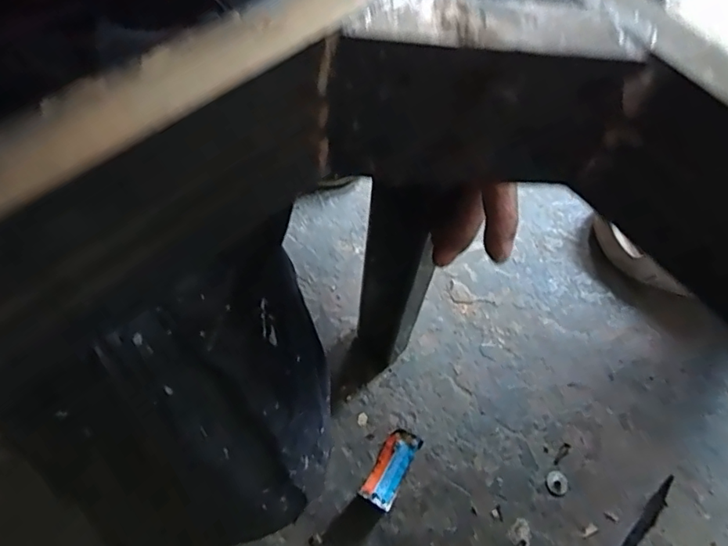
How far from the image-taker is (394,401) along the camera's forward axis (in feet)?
1.766

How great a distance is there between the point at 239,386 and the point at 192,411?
2.6 centimetres

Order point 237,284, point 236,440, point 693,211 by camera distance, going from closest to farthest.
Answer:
point 693,211 < point 236,440 < point 237,284

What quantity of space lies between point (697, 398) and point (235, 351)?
50.8 cm

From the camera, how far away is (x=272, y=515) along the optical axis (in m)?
0.299

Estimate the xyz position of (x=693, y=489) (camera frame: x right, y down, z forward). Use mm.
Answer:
(317, 208, 524)

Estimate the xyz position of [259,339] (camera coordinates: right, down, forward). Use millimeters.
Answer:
(-60, 38, 313)

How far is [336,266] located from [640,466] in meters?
0.366

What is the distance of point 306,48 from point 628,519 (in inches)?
20.52

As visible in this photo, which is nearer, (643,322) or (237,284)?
(237,284)

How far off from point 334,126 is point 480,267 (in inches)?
18.42

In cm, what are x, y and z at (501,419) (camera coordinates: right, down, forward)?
(13.6, 14.5, 54.1)

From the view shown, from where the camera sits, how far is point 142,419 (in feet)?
0.888

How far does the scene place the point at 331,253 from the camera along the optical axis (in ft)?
2.035

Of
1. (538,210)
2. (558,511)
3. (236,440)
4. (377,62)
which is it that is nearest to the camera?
(377,62)

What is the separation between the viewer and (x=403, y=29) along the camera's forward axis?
0.521 feet

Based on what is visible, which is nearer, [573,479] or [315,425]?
[315,425]

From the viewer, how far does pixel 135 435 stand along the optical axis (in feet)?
0.878

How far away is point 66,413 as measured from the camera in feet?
0.902

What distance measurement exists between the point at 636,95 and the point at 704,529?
1.630ft

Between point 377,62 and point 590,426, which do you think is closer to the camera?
point 377,62

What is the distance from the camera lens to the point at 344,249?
62.2cm

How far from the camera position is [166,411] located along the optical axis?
0.908ft
